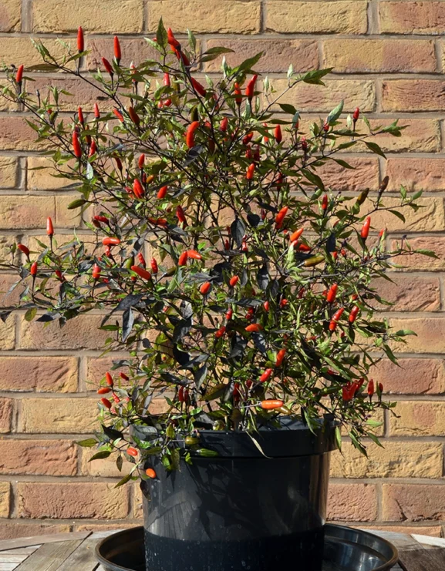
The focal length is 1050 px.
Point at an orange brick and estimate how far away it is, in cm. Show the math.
Location: (379, 55)
Endpoints: (325, 55), (435, 56)
Size in the image = √((435 - 325)² + (56 - 55)²) = 110 px
Real size ≈ 21.1 cm
Distance from the camera = focal length × real size / size in the image = 1050 × 21.1 / 110 = 201.4 cm
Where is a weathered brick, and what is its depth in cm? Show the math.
Location: (270, 55)
Endpoints: (207, 48), (318, 55)
Size in the image = √((318 - 207)² + (55 - 48)²) = 111 px
Real size ≈ 21.2 cm
Distance from the camera = focal length × real size / size in the image = 1050 × 21.2 / 111 = 200.5 cm
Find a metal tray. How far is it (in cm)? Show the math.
Location: (336, 551)
Endpoints: (96, 551), (396, 551)
Size in the image = 396 - 96 = 300 px
Real size ≈ 44.3 cm
Distance from the camera = focal length × real size / size in the image = 1050 × 44.3 / 300 = 155.1 cm
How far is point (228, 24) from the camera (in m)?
2.02
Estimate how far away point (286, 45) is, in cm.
201.6
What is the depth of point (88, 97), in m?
2.00
